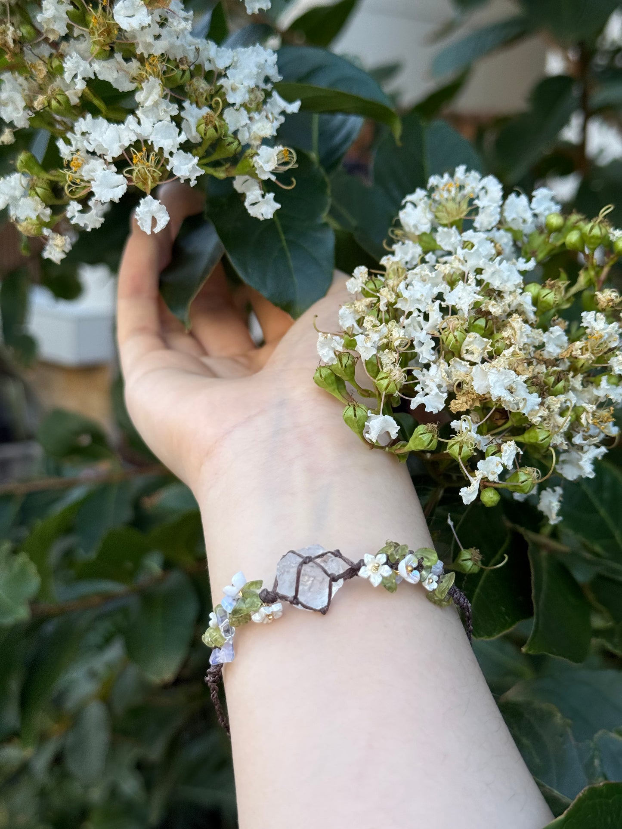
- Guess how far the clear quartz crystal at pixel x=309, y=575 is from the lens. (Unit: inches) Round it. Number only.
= 9
